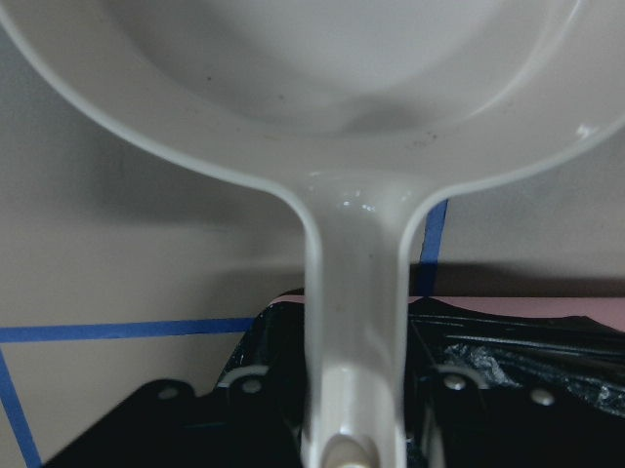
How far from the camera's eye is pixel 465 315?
23.3cm

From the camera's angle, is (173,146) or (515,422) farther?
(173,146)

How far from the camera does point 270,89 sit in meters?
0.18

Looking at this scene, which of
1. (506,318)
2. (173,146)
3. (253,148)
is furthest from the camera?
(506,318)

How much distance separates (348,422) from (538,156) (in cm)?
10.0

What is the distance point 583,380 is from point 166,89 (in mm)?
205

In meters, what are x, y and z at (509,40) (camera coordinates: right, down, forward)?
(0.073, -0.075, 0.177)

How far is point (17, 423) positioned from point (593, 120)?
0.33 m

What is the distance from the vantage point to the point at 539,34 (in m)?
0.17

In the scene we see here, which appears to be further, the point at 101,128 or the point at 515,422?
the point at 101,128

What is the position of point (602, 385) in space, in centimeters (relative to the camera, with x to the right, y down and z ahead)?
(11.6, 6.3, 18.8)

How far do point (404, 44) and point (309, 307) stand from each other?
11.2cm

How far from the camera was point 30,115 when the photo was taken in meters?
0.20

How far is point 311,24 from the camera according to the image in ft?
0.57

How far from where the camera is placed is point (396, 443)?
124 mm

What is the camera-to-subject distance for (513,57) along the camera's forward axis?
178 mm

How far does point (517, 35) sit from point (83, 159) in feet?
0.63

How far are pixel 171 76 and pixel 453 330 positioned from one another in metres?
0.17

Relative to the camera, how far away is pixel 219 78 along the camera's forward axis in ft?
0.58

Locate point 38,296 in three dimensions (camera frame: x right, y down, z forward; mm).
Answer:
(-146, 33, 236)

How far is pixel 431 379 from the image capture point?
107 millimetres

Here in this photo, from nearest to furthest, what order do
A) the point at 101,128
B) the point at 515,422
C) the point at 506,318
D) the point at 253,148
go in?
the point at 515,422
the point at 253,148
the point at 101,128
the point at 506,318

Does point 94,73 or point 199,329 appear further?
point 199,329
